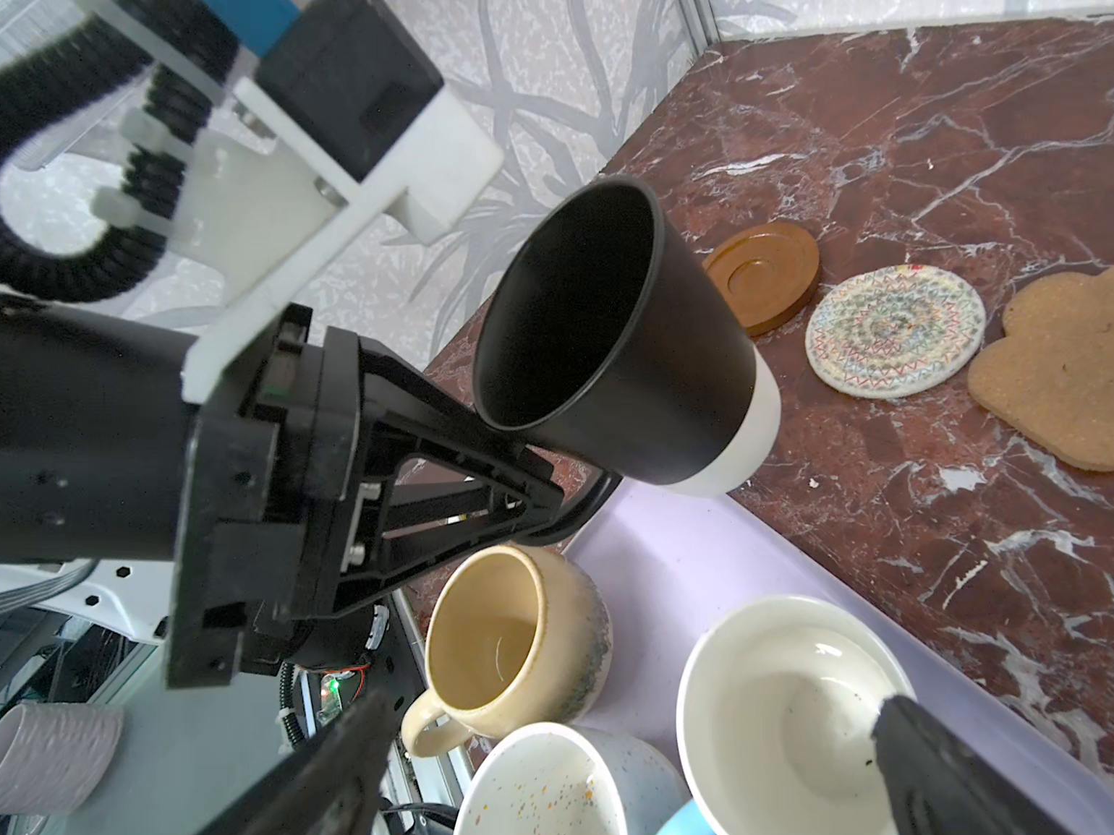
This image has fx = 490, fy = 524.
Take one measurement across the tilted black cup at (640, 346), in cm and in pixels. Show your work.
Actual span ≈ 7.5 cm
Edge pixels: (598, 467), (680, 235)
Span in the image = sqrt((680 - 598)^2 + (467 - 235)^2) = 246 px
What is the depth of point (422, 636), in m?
0.42
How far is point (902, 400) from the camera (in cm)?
31.2
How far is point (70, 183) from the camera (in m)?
0.43
